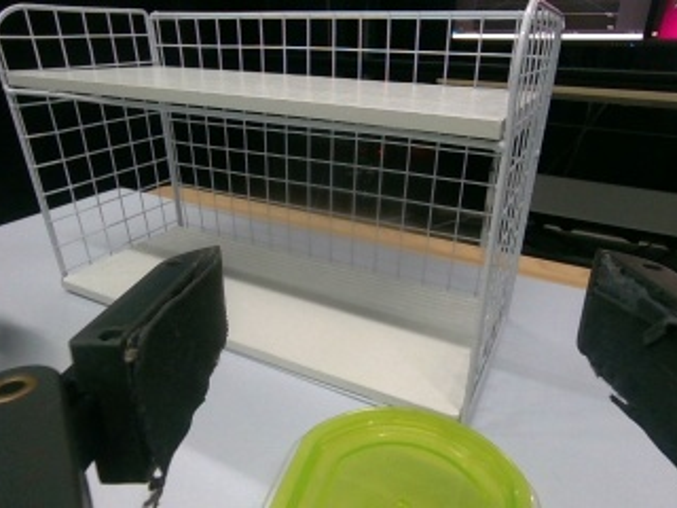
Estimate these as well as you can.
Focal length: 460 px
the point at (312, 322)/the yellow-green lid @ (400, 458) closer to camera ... yellow-green lid @ (400, 458)
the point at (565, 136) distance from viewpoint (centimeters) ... 208.8
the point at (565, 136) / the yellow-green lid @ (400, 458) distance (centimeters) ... 223.5
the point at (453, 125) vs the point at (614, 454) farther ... point at (614, 454)
